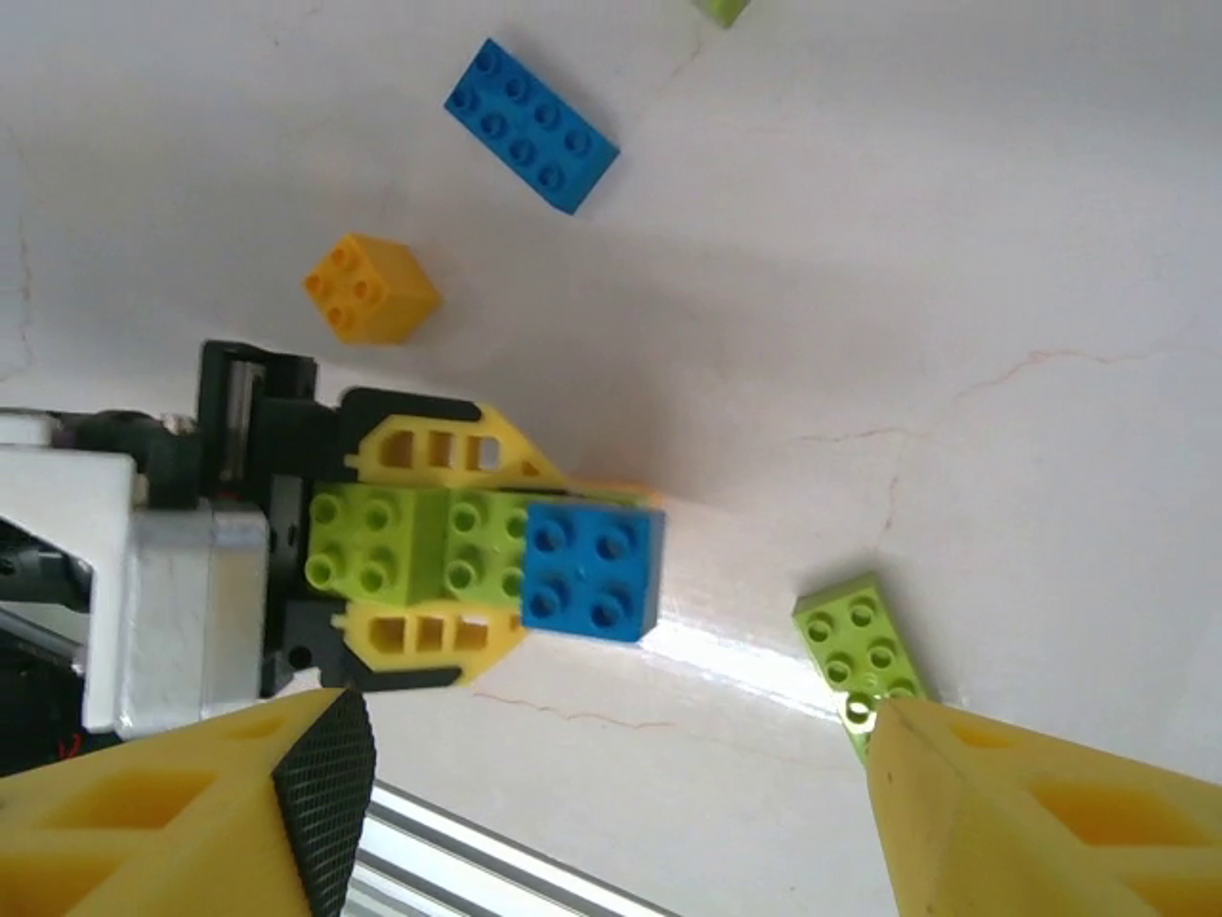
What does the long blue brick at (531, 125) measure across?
3 centimetres

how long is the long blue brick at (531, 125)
7 centimetres

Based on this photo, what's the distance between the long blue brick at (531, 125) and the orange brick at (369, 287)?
9 centimetres

